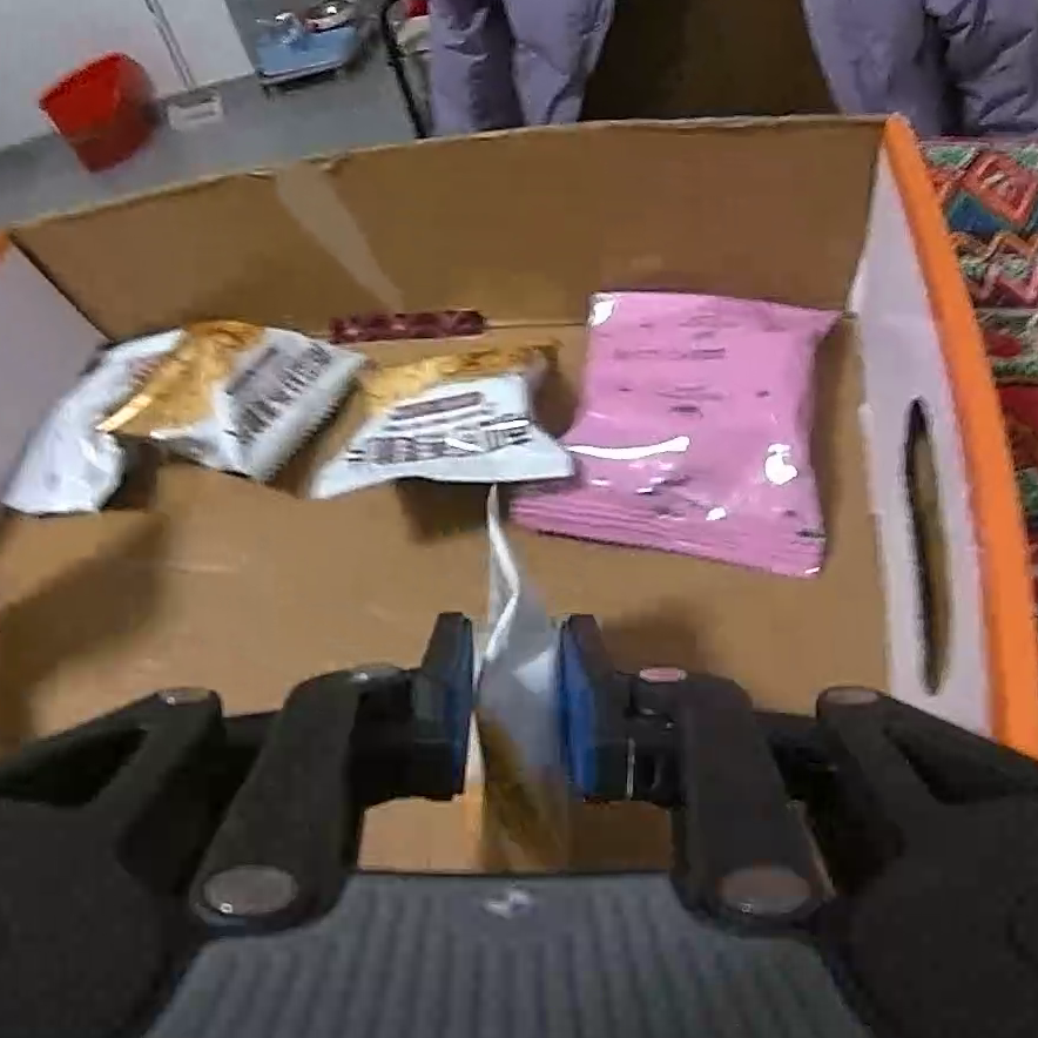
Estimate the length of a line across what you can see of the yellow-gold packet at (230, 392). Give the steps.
Actual size ≈ 4.8 cm
Edges: (207, 465), (252, 324)
Size in pixels = sqrt((252 - 207)^2 + (465 - 324)^2) = 148 px
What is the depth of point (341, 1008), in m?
0.044
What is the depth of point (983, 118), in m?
0.810
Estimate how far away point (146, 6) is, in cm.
230.7
